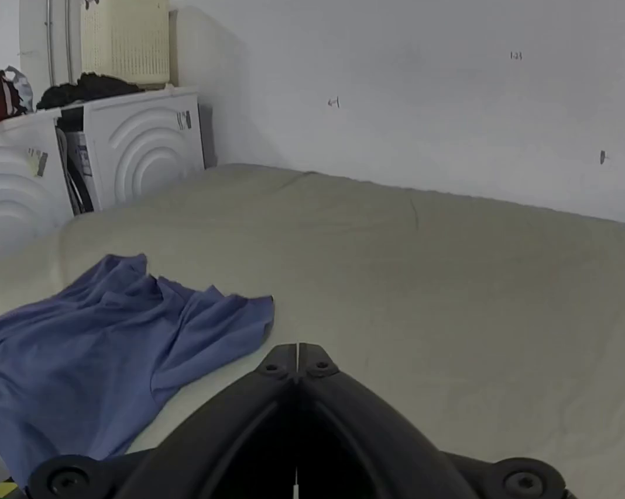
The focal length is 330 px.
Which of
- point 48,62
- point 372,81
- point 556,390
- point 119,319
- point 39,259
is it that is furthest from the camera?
point 48,62

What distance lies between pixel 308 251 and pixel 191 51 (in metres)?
1.313

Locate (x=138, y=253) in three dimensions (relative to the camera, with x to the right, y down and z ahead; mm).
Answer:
(-378, 17, 660)

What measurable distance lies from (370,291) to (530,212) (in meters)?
0.647

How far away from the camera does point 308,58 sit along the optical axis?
3.700ft

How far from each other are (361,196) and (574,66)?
82.9cm

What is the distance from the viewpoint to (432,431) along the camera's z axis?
318 millimetres

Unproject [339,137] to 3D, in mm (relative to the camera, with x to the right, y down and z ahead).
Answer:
(104, -426, 1217)

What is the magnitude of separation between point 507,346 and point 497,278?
18.2cm

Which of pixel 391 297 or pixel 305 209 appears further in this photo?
pixel 305 209

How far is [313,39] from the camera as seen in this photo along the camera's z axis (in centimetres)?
108.3

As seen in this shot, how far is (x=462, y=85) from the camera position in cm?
92.9

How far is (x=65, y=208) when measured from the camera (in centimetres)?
87.7

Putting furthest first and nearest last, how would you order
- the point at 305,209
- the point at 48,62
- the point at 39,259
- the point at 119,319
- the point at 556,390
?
the point at 48,62 → the point at 305,209 → the point at 39,259 → the point at 119,319 → the point at 556,390

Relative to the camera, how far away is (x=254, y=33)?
117.4cm

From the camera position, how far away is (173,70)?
145.2cm

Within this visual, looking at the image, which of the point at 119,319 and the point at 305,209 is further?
the point at 305,209

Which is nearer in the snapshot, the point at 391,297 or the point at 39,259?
the point at 391,297

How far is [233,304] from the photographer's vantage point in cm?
48.5

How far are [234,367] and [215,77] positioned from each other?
1386mm

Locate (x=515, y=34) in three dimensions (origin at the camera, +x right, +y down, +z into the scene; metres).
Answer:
(0.656, -0.651, 0.767)

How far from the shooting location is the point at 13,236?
0.725 metres

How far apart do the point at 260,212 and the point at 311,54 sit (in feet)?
2.306
